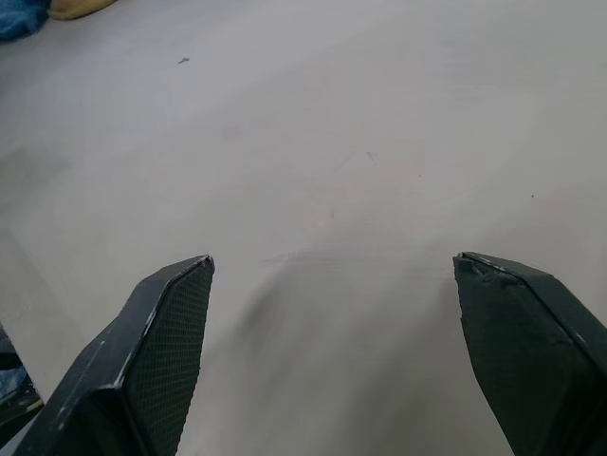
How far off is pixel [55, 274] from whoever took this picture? Approximately 176 mm
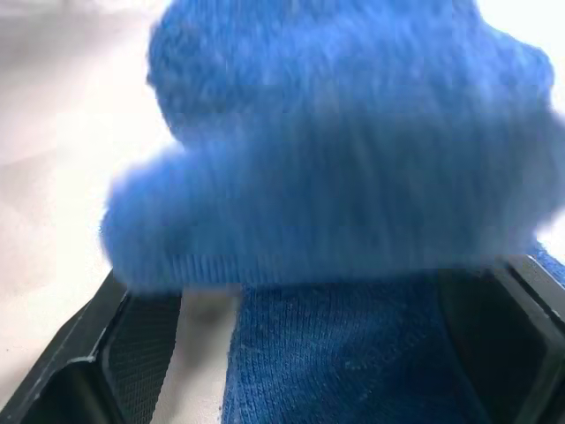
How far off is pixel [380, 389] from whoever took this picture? Approximately 79 mm
